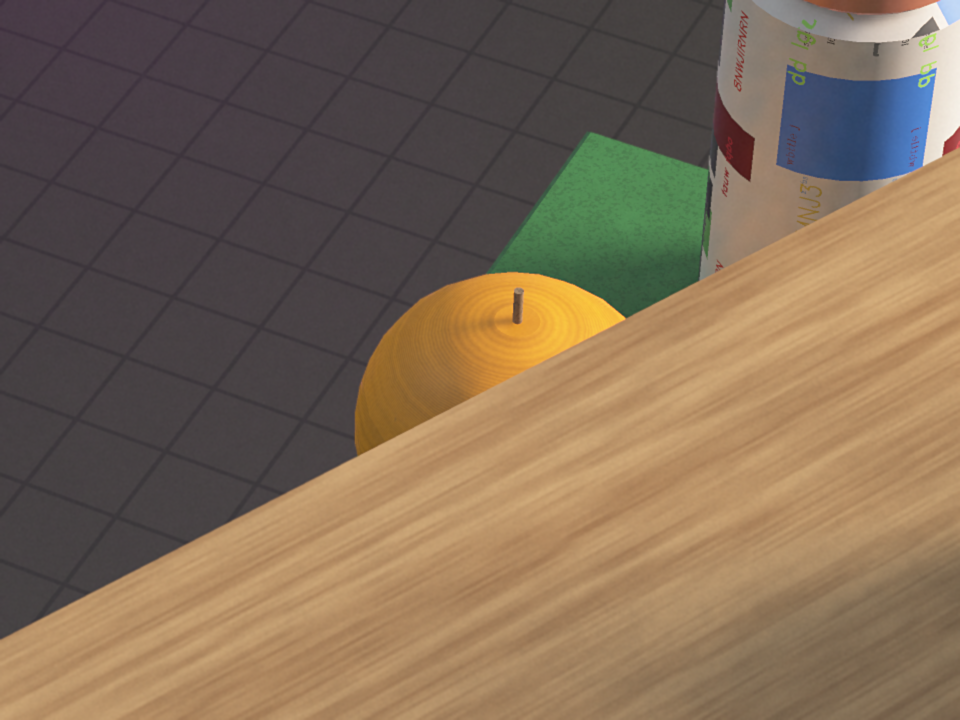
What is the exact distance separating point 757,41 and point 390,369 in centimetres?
12.5

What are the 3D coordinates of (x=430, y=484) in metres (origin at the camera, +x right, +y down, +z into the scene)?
(-0.008, 0.021, 0.632)

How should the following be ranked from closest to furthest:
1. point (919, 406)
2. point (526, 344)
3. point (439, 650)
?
point (439, 650)
point (919, 406)
point (526, 344)

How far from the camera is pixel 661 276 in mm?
1082

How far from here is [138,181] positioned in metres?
2.118

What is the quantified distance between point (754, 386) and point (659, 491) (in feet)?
0.101

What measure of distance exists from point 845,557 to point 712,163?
410 millimetres

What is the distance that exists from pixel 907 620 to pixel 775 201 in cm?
39.8

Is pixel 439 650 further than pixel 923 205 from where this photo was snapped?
No

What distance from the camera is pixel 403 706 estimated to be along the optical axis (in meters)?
0.596

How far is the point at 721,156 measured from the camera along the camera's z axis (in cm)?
101.3

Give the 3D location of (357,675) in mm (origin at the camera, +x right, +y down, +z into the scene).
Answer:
(-19, 49, 600)

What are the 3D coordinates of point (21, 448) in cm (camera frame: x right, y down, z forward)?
(-23.5, 4.5, 196.3)

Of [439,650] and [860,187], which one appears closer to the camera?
[439,650]

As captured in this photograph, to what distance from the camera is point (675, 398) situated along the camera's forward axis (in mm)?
648

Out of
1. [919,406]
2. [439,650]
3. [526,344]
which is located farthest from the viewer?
[526,344]

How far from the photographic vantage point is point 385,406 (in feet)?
3.148

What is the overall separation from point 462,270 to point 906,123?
1100 mm

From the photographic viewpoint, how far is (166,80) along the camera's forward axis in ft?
7.161

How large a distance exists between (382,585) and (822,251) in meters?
0.113

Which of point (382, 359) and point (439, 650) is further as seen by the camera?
point (382, 359)

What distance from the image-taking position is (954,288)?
2.201 feet

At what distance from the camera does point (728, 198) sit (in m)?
1.016
